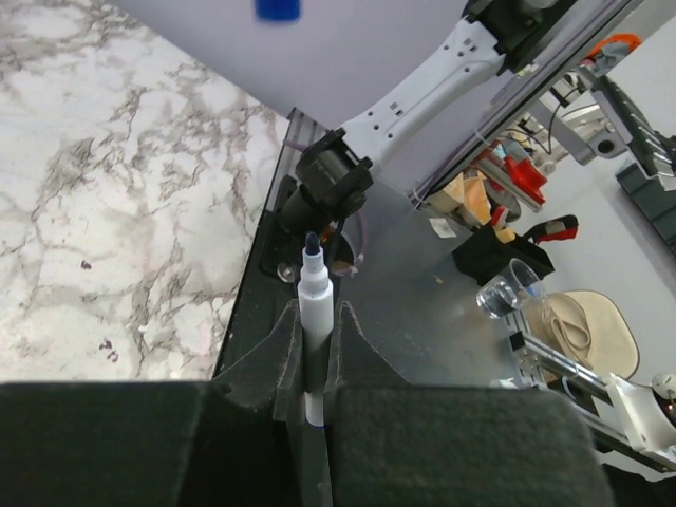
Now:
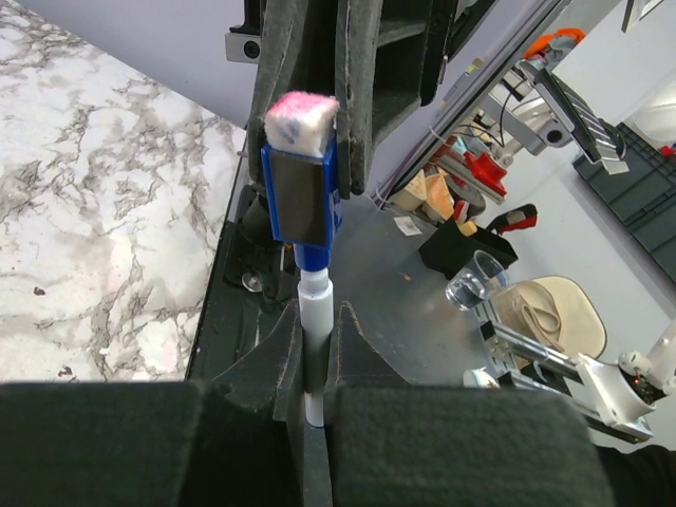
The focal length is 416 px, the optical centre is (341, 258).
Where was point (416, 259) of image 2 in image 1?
[449, 262]
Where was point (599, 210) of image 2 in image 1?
[640, 226]
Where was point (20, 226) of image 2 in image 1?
[72, 200]
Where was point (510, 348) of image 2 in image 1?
[539, 361]
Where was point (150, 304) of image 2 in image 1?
[188, 286]
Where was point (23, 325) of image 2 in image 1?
[70, 297]
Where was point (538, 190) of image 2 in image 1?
[576, 201]
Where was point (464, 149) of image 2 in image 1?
[502, 153]
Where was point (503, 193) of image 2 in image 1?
[541, 201]
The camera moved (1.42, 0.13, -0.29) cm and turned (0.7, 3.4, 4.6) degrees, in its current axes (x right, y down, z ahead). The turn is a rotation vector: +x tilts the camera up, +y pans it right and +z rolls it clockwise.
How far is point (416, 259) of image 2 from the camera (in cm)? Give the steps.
Match in image 1: (449, 262)
Lens distortion: small
With the camera's turn undone = (449, 262) rotated by (-0.7, -3.4, -4.6) degrees = (423, 259)
Disparity in x = 423 - 416 = 7 px, too small to triangulate
Depth: about 81.4 cm
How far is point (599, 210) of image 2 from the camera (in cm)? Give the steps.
Match in image 1: (640, 226)
Lens distortion: small
With the camera's turn undone = (640, 226) rotated by (-0.7, -3.4, -4.6) degrees = (601, 210)
Disparity in x = 601 - 599 = 2 px, too small to triangulate
Depth: about 236.4 cm
